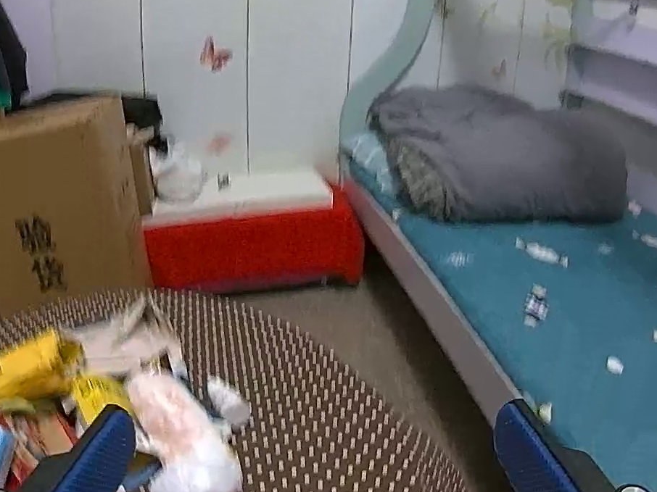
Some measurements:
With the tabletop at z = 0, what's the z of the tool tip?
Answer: The tool tip's height over the tabletop is 0.201 metres.
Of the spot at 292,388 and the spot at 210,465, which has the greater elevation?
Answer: Of the spot at 292,388 and the spot at 210,465, the spot at 210,465 is higher.
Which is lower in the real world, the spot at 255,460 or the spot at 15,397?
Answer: The one that's lower is the spot at 255,460.
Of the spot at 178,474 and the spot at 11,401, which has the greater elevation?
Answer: Of the spot at 178,474 and the spot at 11,401, the spot at 11,401 is higher.
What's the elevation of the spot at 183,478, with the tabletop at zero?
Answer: Measured up from the tabletop, the spot at 183,478 is at 0.031 metres.
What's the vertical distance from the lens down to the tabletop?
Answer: The lens's height over the tabletop is 0.303 metres.
